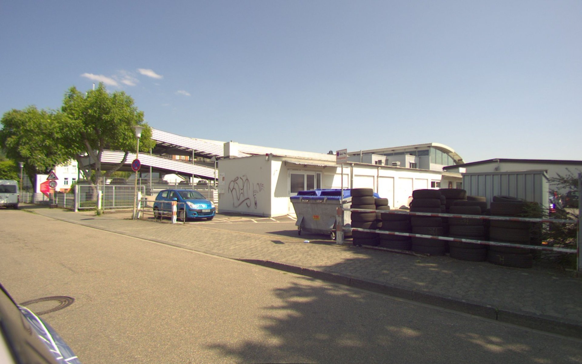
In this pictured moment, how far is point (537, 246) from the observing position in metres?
5.12

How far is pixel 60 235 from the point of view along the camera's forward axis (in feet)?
34.1

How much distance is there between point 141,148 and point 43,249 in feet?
68.5

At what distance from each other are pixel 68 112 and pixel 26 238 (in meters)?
18.7

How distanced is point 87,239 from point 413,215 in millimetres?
9550

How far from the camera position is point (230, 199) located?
18956 mm

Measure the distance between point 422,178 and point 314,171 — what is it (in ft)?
43.1

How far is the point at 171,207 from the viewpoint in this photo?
12754 mm

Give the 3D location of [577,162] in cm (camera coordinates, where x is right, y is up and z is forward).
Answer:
(3136, 195, 3261)

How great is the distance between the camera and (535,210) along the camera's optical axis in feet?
17.2

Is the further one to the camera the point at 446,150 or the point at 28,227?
the point at 446,150

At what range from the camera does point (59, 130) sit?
76.5 feet

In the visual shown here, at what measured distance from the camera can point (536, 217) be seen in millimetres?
5138

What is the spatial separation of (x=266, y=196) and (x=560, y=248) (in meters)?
12.0

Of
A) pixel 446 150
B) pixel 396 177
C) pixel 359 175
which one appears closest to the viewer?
pixel 359 175

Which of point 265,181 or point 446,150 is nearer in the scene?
point 265,181

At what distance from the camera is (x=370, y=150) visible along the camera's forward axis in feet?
220

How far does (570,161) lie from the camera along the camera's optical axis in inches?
1299

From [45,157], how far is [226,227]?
4534cm

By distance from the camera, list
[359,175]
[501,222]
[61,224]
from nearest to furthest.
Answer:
[501,222], [61,224], [359,175]

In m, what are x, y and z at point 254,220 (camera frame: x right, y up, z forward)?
(-1.56, -1.87, 14.65)

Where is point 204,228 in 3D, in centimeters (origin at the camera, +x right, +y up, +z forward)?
(-302, -171, 1119)

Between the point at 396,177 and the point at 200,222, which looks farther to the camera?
the point at 396,177
